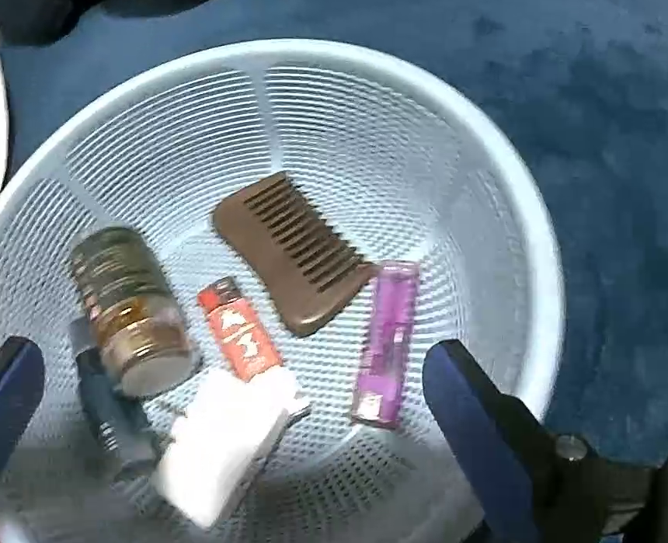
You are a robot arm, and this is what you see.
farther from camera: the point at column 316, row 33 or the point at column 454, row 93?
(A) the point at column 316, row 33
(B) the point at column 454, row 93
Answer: (A) the point at column 316, row 33
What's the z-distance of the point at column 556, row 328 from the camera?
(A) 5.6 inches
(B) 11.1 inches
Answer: (A) 5.6 inches
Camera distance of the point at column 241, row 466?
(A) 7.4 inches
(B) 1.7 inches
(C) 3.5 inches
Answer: (A) 7.4 inches
